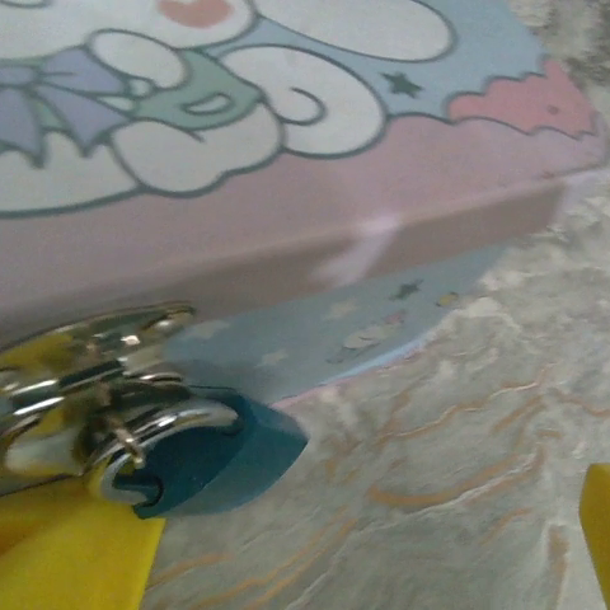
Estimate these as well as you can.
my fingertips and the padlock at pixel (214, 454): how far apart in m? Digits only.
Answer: 0.034
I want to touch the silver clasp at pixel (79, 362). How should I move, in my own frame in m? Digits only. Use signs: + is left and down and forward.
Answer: (0.030, -0.044, -0.026)
